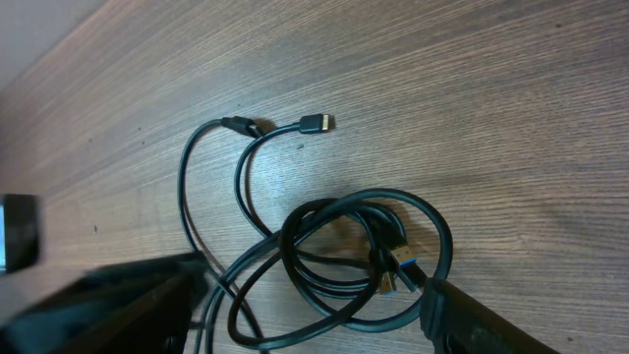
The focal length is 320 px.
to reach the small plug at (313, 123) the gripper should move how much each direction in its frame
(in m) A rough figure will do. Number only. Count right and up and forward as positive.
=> (0.00, 0.00, 0.19)
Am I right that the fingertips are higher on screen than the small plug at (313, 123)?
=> no
